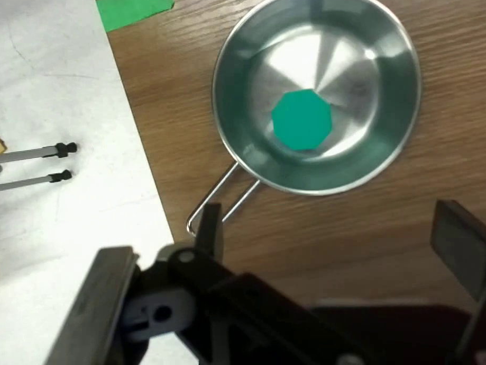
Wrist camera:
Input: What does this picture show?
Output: A metal pan with a wire handle sits on a wooden surface with a green polygon-shaped object inside it, seen past the dark parts of a gripper.
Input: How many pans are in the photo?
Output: There is one pan.
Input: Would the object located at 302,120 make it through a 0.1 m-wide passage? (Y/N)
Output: Y.
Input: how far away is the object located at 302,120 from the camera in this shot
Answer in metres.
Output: 0.291
